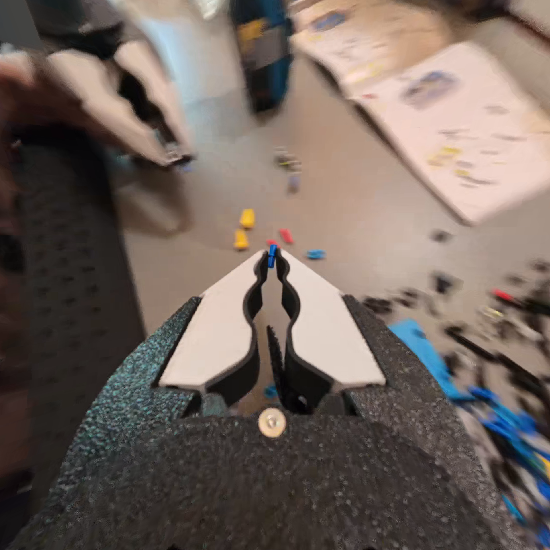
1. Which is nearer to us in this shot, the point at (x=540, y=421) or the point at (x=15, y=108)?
The closer one is the point at (x=540, y=421).
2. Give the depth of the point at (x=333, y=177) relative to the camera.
The camera is 23.7 centimeters from the point at (x=333, y=177).
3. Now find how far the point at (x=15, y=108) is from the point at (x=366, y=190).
Straight line: 38.6 centimeters.
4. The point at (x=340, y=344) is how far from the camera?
Approximately 7.4 centimeters.
